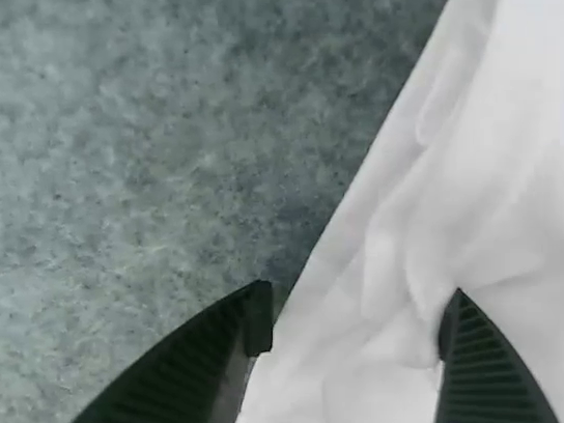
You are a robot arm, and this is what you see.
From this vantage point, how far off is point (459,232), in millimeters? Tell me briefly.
Looking through the camera, point (459,232) is about 106 mm away.

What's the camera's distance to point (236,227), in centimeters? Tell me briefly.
From the lens, point (236,227) is about 11.3 cm away.

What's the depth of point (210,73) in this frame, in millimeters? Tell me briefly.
Point (210,73) appears at a camera distance of 100 mm.

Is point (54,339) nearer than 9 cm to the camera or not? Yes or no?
No

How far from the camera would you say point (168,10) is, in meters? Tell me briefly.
The estimated depth of point (168,10) from the camera is 0.096 m.

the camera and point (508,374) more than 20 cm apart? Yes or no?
No

